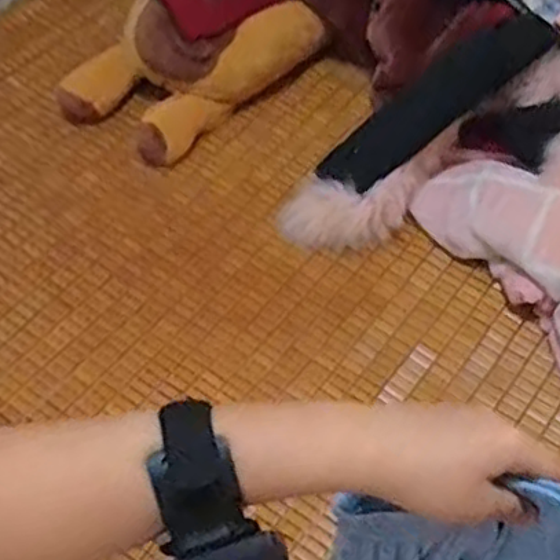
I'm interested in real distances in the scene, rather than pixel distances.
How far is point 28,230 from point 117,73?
0.279 metres

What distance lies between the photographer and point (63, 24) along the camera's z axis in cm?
143.6

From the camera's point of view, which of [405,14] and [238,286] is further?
[405,14]

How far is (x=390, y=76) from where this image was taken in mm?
1263

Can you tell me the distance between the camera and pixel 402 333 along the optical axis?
1.008 meters

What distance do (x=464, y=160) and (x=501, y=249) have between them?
138 millimetres

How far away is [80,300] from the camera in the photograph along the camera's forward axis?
3.552 feet

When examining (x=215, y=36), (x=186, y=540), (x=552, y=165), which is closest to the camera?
(x=186, y=540)

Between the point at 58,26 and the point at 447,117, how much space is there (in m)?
0.712

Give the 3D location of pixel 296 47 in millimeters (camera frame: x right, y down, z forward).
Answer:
(32, -353, 1269)

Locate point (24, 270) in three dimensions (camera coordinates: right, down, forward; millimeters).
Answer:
(-326, -8, 1123)

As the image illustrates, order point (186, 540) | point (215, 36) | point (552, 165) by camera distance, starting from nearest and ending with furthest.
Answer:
point (186, 540) → point (552, 165) → point (215, 36)

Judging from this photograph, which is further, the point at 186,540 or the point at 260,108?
the point at 260,108

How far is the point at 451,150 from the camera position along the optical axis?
3.540 ft

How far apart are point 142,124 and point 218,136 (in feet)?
0.370

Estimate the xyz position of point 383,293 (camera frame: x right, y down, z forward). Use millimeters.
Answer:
(138, 18, 1048)

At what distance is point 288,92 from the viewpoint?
1.291 m

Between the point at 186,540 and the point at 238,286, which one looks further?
the point at 238,286

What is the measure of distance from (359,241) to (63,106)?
1.675 feet

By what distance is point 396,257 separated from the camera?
1.080 metres

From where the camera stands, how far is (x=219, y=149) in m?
1.228

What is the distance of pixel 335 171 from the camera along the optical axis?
1110 millimetres

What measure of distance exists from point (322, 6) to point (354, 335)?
55.0 cm
